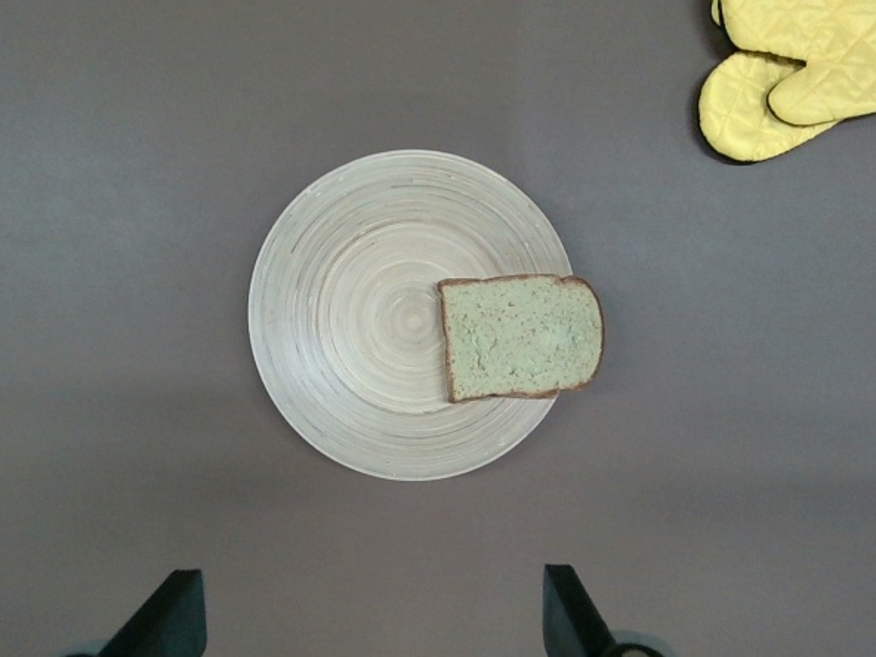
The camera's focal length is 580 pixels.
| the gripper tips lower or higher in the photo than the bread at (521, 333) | Lower. |
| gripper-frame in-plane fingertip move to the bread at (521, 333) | Right: 10.7 cm and up: 5.6 cm. |
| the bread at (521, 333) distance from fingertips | 37.8 cm. |
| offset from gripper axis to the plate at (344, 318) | Left: 5.6 cm and up: 6.9 cm. |
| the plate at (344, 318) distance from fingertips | 40.3 cm. |
